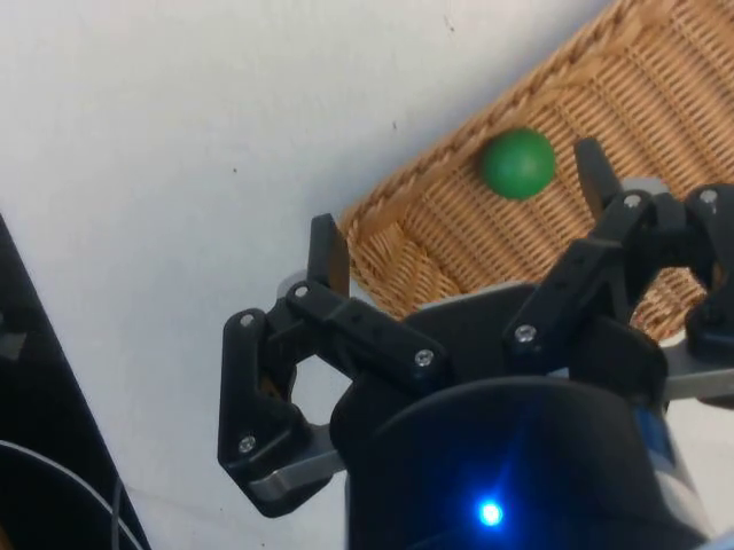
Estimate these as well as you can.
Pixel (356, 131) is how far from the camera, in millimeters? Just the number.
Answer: 454
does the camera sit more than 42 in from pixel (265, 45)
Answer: no
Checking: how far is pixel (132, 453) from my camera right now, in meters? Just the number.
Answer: 0.653
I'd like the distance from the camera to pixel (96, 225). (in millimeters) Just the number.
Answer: 517
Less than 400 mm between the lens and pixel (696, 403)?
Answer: no
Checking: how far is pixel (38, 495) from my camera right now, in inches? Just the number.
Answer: 31.4
